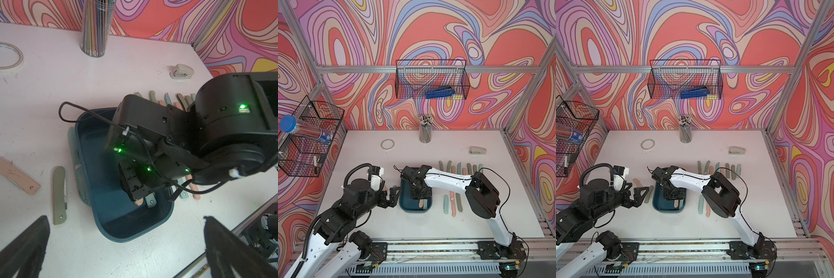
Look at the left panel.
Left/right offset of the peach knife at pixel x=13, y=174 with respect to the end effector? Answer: 20.4 centimetres to the left
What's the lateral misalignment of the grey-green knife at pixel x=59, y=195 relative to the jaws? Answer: 12.3 centimetres to the left
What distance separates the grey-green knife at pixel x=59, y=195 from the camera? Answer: 29.5 centimetres
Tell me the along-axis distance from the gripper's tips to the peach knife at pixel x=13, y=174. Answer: 16.2 centimetres
